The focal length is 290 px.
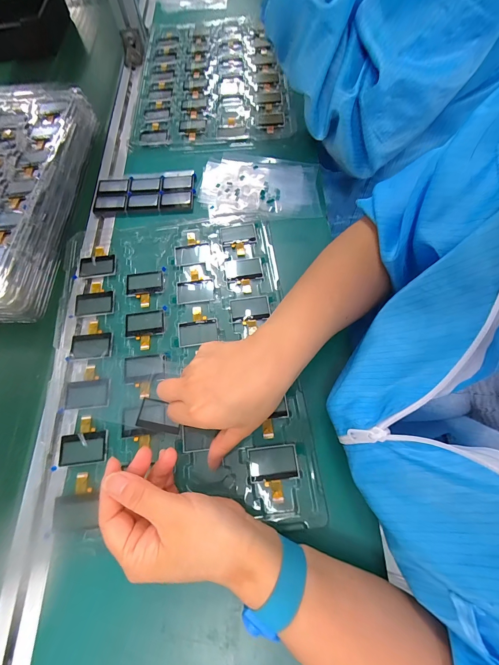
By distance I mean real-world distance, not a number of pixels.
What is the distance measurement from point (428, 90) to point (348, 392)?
36.0cm

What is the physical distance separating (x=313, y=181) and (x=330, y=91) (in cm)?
9.9

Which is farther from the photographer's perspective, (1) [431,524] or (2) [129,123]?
(2) [129,123]

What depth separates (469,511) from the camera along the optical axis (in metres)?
0.182

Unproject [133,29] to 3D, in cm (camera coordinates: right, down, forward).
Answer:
(-21.3, -55.3, 52.6)

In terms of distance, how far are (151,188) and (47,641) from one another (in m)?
0.509

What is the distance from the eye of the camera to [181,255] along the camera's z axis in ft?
1.230

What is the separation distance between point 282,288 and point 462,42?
316 mm

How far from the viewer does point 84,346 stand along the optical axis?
33.0cm

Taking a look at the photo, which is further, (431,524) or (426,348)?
(426,348)

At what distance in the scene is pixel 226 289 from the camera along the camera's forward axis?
35.4 cm

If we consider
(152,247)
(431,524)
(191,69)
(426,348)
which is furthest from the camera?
(191,69)

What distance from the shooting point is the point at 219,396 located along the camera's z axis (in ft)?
0.767

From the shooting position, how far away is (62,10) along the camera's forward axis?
0.595m

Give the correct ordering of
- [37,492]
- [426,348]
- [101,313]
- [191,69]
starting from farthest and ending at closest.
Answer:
[191,69], [101,313], [37,492], [426,348]

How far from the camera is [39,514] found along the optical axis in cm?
26.3

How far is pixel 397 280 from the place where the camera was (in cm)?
27.2

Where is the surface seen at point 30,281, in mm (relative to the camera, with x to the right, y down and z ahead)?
(-261, -61, 335)

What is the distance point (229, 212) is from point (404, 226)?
8.97 inches

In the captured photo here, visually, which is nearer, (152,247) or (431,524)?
(431,524)

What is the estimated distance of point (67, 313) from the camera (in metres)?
0.343

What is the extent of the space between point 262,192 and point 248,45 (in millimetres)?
362

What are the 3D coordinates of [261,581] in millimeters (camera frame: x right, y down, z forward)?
(8, 170, 198)
